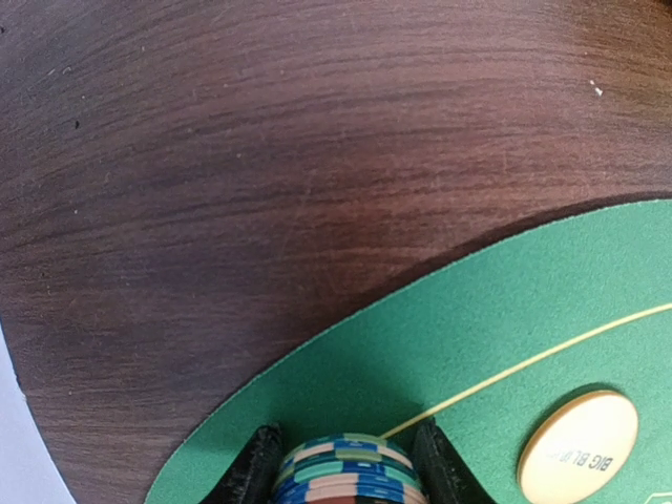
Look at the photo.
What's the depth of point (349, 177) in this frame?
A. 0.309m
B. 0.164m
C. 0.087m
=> C.
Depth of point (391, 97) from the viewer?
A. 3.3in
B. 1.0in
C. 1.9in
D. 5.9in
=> A.
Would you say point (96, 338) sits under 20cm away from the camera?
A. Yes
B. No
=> A.
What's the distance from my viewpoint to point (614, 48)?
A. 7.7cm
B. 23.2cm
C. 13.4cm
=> A.
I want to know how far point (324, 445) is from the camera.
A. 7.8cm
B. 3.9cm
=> A.
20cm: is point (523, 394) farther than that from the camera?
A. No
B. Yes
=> A.
